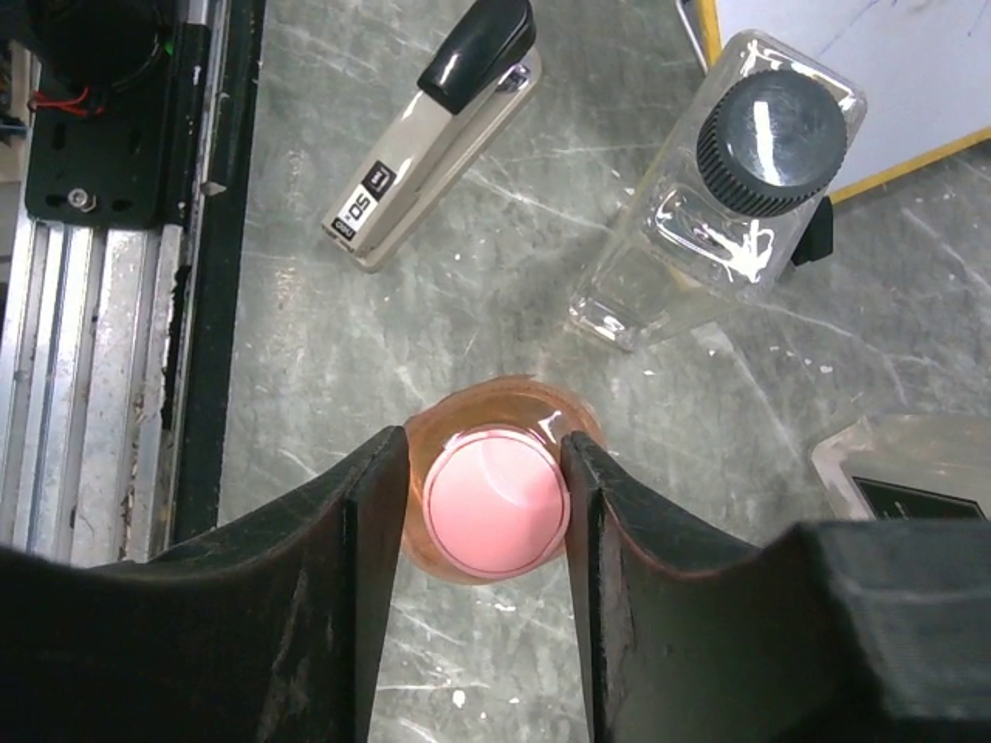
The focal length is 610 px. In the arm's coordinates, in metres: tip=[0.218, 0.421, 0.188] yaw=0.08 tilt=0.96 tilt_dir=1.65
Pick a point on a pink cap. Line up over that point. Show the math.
Pink cap: pixel (497, 503)
Where the gripper would land: (494, 435)
Gap right in the picture ≈ 0.001 m
Gap up in the picture ≈ -0.013 m
Picture right, in the arm's axes = (cos(yaw), sin(yaw)) = (cos(0.08), sin(0.08)) = (0.997, 0.080)
Picture up, in the arm's axes = (-sin(yaw), cos(yaw)) = (-0.080, 0.997)
Move = gap right · picture right + gap up · picture up = 0.001 · (0.997, 0.080) + (-0.013) · (-0.080, 0.997) = (0.002, -0.013) m
New position = tip + move = (0.218, 0.421) + (0.002, -0.013) = (0.220, 0.408) m
Length of the move = √(0.002² + (-0.013)²) = 0.013 m
Lined up to begin with (within 0.02 m)? 0.013 < 0.02, so yes
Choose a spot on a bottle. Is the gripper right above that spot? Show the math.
Bottle: pixel (728, 197)
Where the gripper would land: (494, 435)
Gap right in the picture ≈ 0.061 m
Gap up in the picture ≈ 0.063 m
Picture right, in the arm's axes = (cos(yaw), sin(yaw)) = (cos(0.08), sin(0.08)) = (0.997, 0.080)
Picture up, in the arm's axes = (-sin(yaw), cos(yaw)) = (-0.080, 0.997)
Move = gap right · picture right + gap up · picture up = 0.061 · (0.997, 0.080) + 0.063 · (-0.080, 0.997) = (0.056, 0.068) m
New position = tip + move = (0.218, 0.421) + (0.056, 0.068) = (0.274, 0.489) m
Length of the move = √(0.056² + 0.068²) = 0.088 m
Lined up (within 0.02 m)? 0.088 ≥ 0.02, so no
